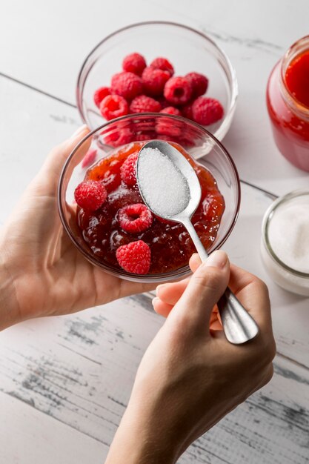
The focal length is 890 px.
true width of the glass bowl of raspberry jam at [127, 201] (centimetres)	11.8
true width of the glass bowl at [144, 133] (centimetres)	12.0
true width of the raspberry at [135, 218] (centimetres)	2.2
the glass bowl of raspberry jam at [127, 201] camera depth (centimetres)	57.6
